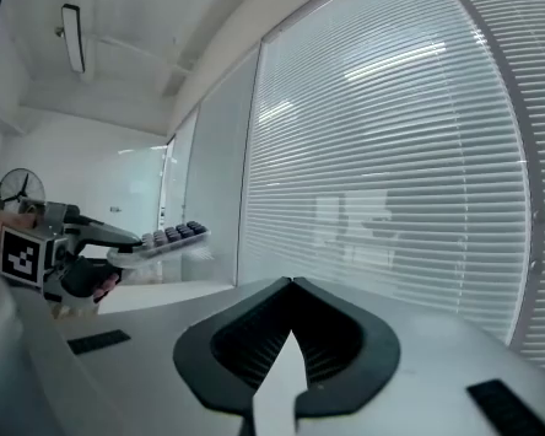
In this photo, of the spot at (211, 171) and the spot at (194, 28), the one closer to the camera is the spot at (211, 171).
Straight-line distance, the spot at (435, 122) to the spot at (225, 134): 3.6 feet.
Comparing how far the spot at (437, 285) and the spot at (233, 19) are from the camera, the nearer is the spot at (437, 285).
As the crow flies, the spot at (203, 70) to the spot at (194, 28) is 2.0 feet.
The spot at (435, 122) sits 1.0 feet from the camera.
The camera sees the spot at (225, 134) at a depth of 3.6 feet.
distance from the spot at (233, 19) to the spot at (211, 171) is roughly 5.5 feet
